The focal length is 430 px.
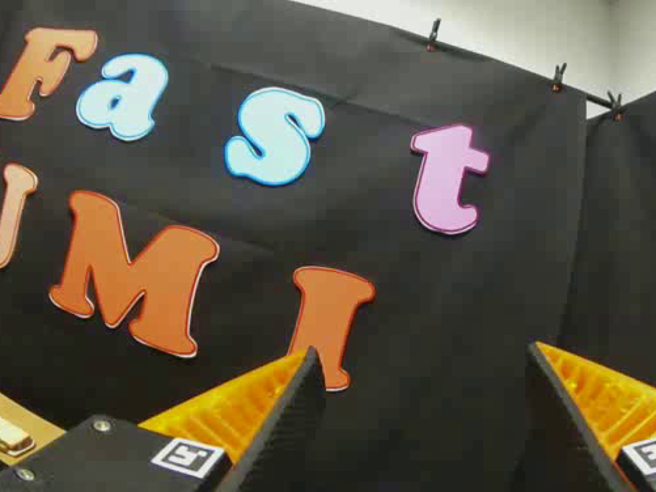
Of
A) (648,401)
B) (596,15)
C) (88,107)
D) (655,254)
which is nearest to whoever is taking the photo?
(648,401)

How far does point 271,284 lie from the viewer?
0.74m

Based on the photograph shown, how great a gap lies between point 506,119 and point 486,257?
13.86 inches

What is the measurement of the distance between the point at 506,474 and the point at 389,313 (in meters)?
0.48

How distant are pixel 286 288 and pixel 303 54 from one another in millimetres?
562

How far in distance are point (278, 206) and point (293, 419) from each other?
64.9 centimetres

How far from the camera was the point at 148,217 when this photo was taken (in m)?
0.74

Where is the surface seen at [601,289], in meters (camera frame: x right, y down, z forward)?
(0.530, 0.125, 0.706)

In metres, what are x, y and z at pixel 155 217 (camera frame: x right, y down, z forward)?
(-0.324, -0.044, 0.736)

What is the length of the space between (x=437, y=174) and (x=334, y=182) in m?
0.20

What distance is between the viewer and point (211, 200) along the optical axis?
2.451 ft

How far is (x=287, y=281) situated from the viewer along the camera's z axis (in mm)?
740

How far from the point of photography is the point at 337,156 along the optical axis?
2.544 ft

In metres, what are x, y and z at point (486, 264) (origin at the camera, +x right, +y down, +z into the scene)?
(0.298, 0.048, 0.760)

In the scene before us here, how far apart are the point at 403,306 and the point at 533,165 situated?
438mm

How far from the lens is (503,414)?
722 millimetres

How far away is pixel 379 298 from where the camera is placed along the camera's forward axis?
0.75 metres

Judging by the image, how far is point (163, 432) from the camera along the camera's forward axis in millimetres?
95

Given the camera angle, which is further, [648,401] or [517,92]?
[517,92]

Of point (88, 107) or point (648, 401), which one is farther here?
point (88, 107)

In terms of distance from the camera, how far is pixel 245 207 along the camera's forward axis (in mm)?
747

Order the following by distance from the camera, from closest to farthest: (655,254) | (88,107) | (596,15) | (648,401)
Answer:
(648,401) → (655,254) → (88,107) → (596,15)

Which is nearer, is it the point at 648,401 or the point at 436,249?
the point at 648,401
